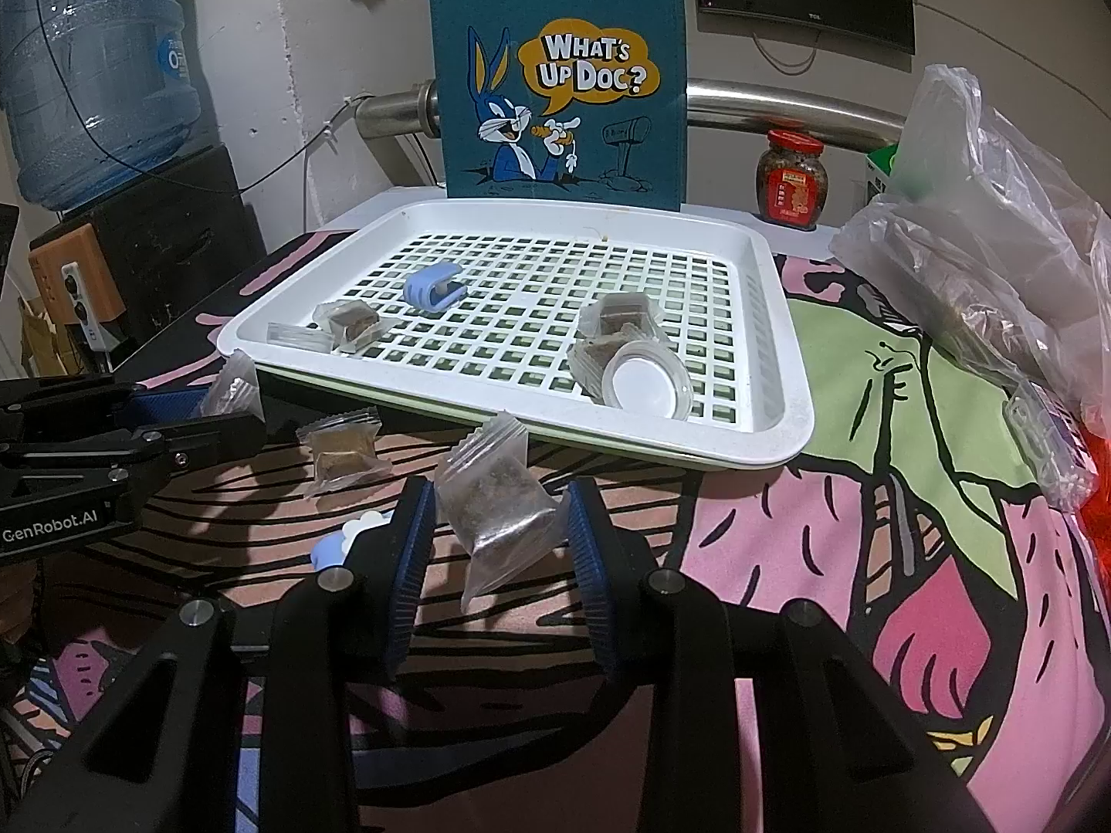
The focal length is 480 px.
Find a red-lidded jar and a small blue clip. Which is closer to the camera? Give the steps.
Red-lidded jar: at (791, 178), depth ≈ 39.3 cm
Small blue clip: at (431, 290), depth ≈ 27.6 cm
Depths: 27.6 < 39.3
Answer: small blue clip
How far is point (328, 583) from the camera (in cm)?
7.4
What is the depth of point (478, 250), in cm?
37.2
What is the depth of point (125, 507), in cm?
9.9
